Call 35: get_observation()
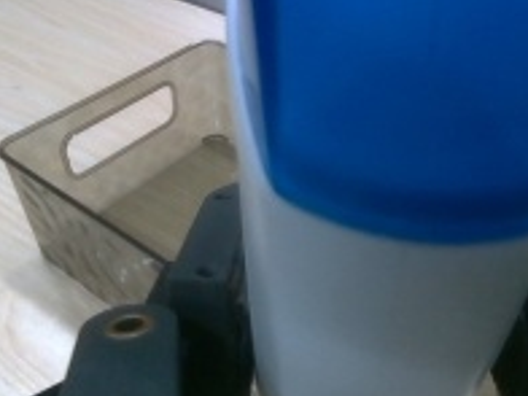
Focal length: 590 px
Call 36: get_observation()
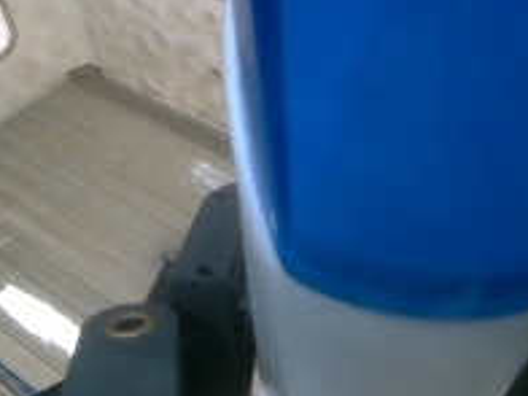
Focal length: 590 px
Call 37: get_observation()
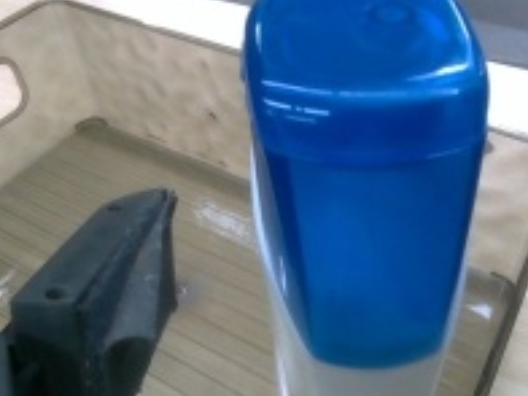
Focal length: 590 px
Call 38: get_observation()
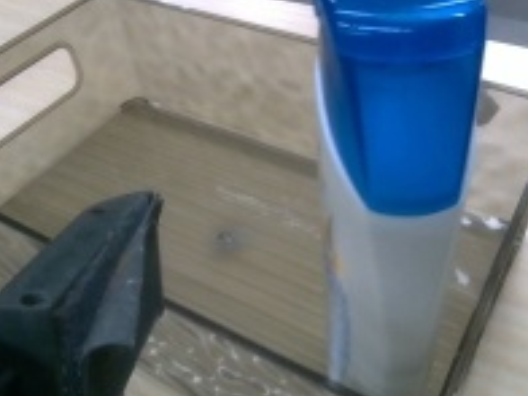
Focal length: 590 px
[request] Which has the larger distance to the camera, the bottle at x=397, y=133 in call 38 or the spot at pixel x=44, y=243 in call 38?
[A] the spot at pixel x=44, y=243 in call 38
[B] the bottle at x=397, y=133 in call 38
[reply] A
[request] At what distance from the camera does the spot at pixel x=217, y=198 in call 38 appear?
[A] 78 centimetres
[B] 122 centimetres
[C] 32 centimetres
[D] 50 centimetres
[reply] C
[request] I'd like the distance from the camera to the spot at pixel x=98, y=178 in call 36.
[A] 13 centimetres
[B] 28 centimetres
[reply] B
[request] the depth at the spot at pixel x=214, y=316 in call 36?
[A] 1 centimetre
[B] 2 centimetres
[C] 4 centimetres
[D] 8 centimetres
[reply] D
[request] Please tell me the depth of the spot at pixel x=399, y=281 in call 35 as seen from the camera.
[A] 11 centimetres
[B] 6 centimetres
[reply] B
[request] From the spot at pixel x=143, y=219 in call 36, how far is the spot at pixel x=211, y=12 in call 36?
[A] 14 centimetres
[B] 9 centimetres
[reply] B
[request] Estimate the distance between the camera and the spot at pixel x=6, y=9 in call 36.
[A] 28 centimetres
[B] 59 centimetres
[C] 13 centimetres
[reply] A
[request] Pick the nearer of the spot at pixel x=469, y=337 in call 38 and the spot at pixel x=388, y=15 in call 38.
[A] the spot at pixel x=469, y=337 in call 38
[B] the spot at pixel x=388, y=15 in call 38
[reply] B
